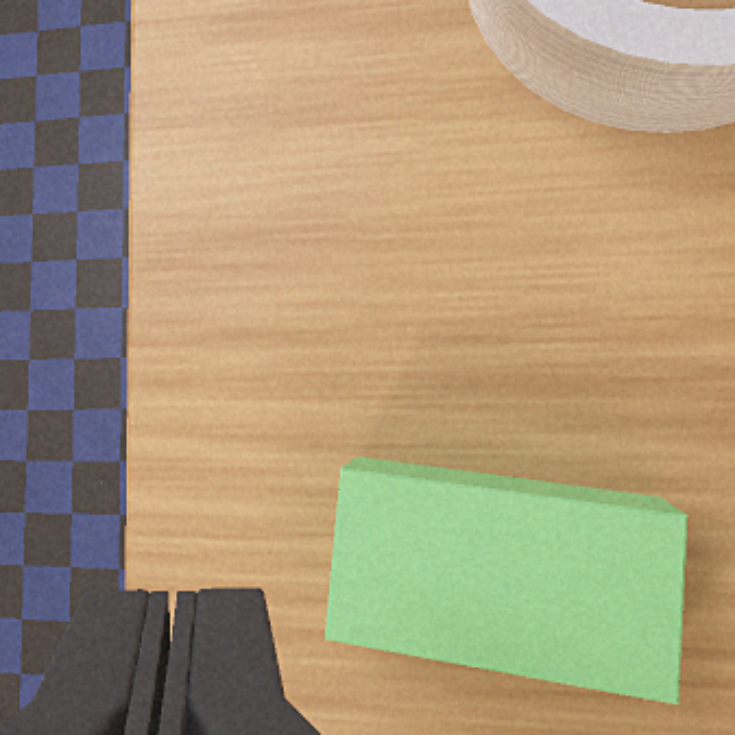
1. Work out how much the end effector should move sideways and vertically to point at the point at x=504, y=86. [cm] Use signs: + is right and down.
7.4, -6.8
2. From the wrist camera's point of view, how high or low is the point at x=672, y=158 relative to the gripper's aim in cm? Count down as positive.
-5.2
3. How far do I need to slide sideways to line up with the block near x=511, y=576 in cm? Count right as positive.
6.3
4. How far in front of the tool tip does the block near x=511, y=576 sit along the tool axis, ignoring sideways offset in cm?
5.5
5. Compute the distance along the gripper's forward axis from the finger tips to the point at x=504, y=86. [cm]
11.9
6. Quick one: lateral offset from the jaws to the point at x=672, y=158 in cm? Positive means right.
11.1
